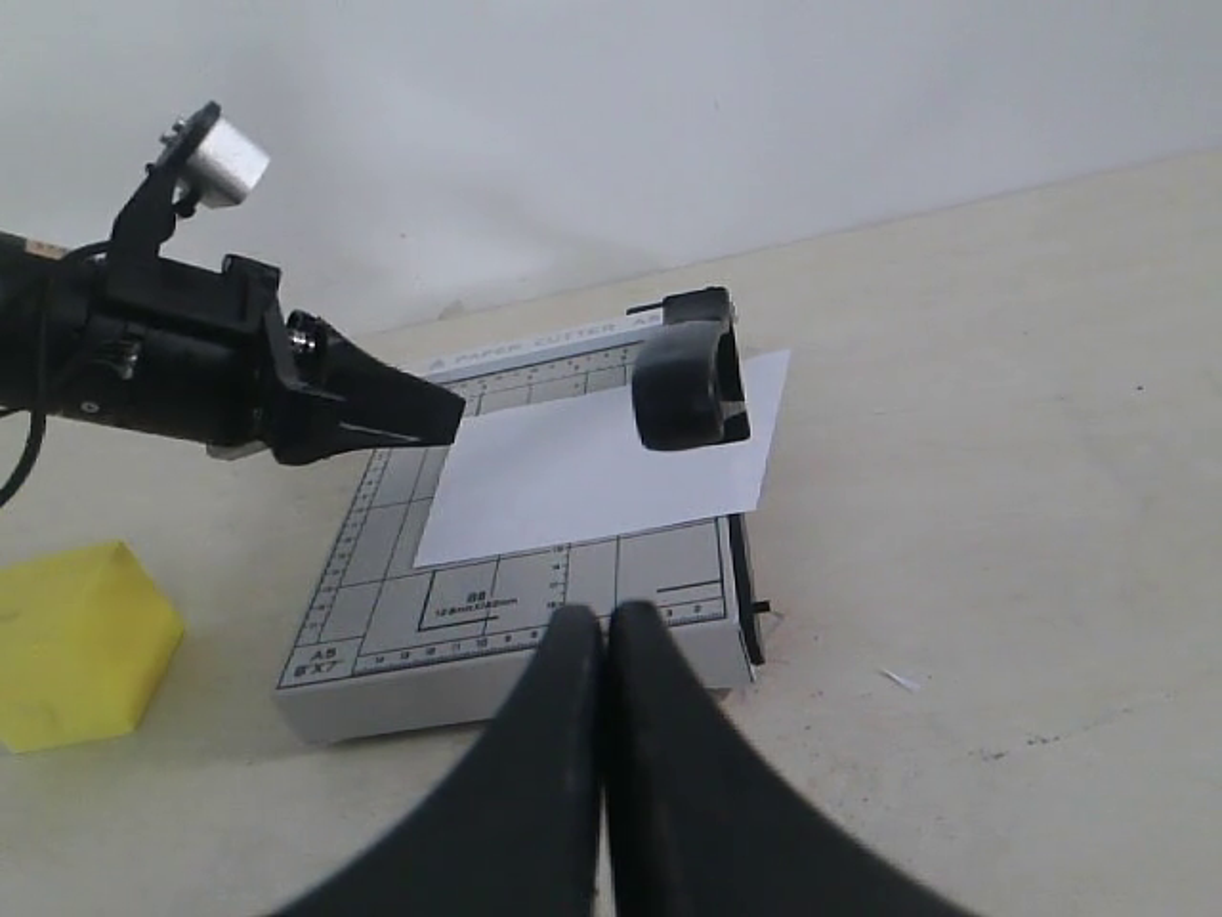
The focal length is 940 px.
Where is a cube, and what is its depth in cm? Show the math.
Pixel: (90, 631)
Edge pixels: (91, 547), (91, 738)
Size in the image = 738 − 547 = 191 px
Physical size ≈ 8.4 cm
Distance from the camera = focal length × physical size ÷ size in the image = 940 × 8.4 ÷ 191 = 41.3 cm
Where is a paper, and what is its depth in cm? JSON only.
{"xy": [554, 472], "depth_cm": 42.1}
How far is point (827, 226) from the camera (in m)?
0.621
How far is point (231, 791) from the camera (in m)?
0.376
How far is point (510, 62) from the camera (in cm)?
56.5
